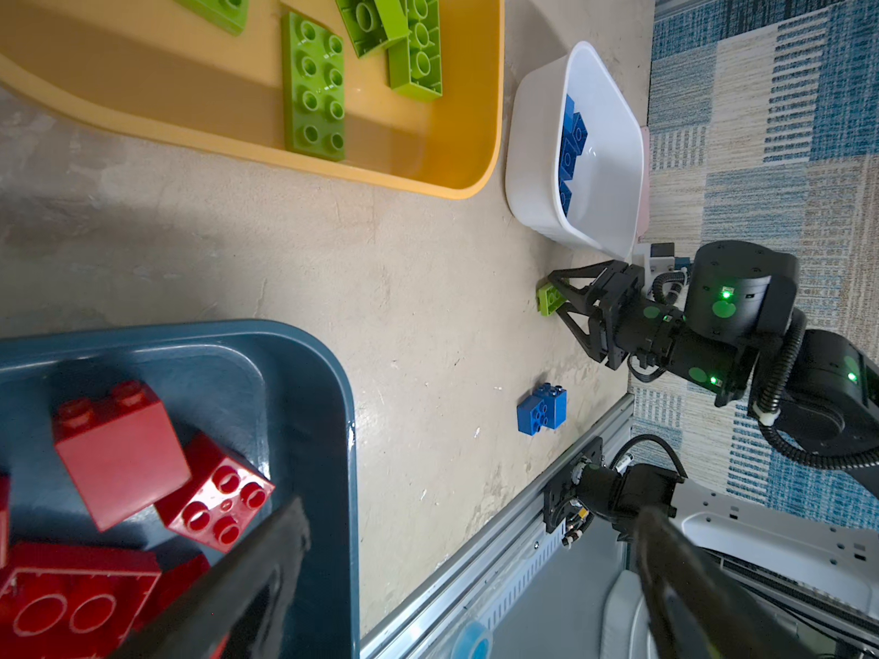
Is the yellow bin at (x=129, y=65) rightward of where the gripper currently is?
nope
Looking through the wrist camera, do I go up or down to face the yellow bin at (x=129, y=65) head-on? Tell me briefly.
Needs to go up.
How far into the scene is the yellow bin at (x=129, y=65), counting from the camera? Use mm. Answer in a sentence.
The camera is 152 millimetres from the yellow bin at (x=129, y=65).
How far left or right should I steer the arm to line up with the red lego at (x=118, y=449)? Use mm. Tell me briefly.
136 millimetres left, roughly.
